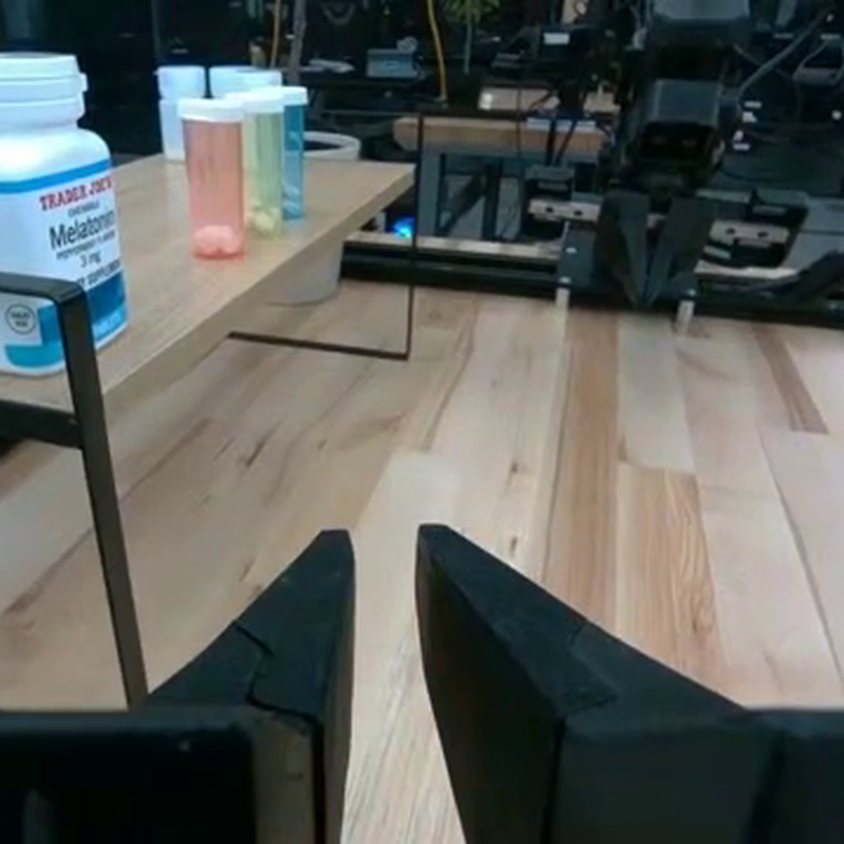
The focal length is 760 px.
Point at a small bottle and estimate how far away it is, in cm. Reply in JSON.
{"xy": [212, 116], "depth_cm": 30.1}
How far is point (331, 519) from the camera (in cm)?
40.9
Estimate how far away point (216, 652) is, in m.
0.07
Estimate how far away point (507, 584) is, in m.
0.09
